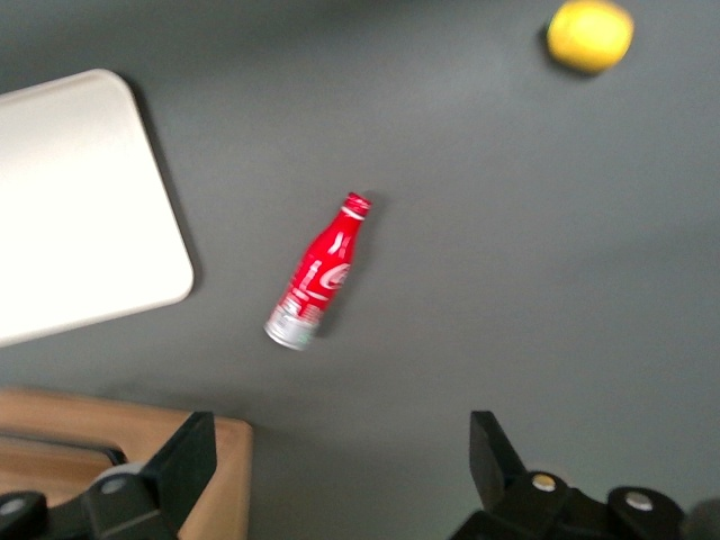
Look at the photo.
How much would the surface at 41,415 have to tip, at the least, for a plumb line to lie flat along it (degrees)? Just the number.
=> 1
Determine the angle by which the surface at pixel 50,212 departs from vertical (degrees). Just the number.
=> 90
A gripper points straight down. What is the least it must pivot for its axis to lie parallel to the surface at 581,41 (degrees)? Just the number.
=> 42
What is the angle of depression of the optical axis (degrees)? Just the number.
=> 77
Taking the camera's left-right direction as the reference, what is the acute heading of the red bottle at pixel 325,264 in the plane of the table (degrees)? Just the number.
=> 60
